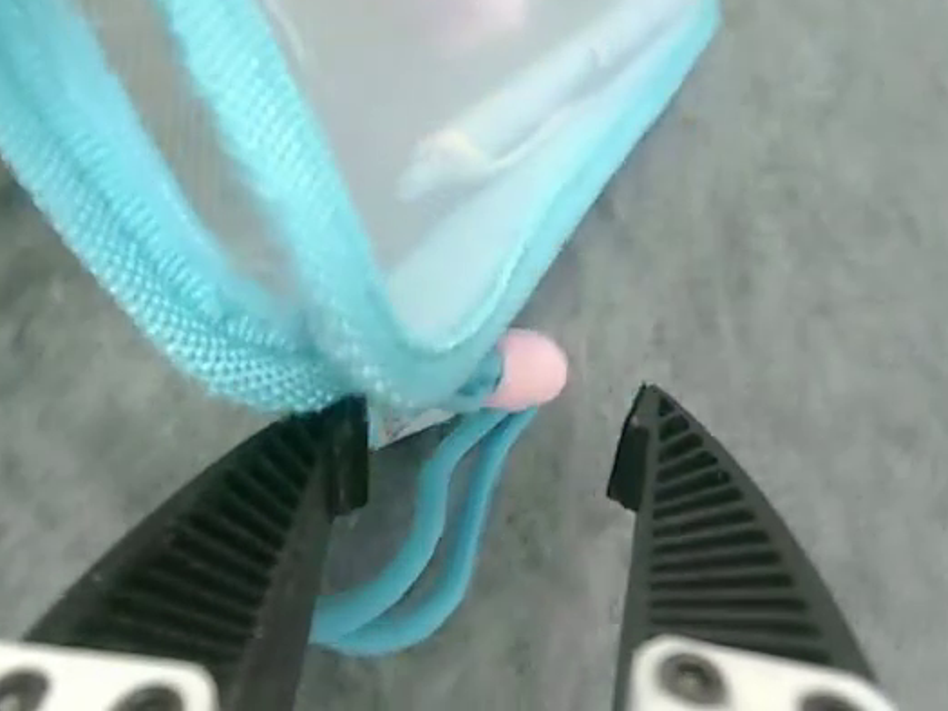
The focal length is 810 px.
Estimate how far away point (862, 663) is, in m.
0.080
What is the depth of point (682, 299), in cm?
24.4
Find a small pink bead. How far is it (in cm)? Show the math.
Position in the image: (536, 366)
Edges: (523, 408), (538, 333)
Apparent size = sqrt((538 - 523)^2 + (408 - 333)^2) = 76 px
True size ≈ 1.8 cm
Distance = focal length * true size / apparent size = 810 * 1.8 / 76 = 19.2 cm
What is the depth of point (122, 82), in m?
0.175
